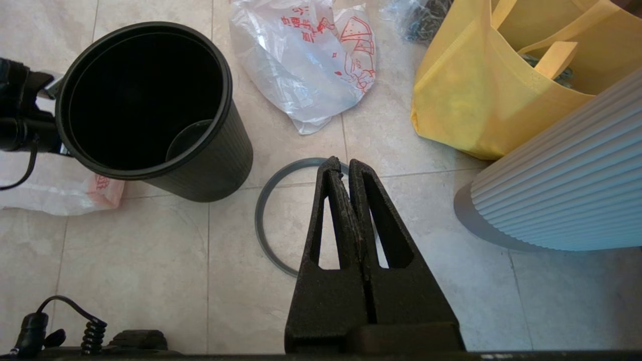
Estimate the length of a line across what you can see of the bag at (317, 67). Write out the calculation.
Real size ≈ 27.4 cm
Opposite edges: (243, 67), (374, 67)
Apparent size = 374 - 243 = 131 px
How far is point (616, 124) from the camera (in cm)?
29.5
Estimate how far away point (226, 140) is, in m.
0.490
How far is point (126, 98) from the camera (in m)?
0.548
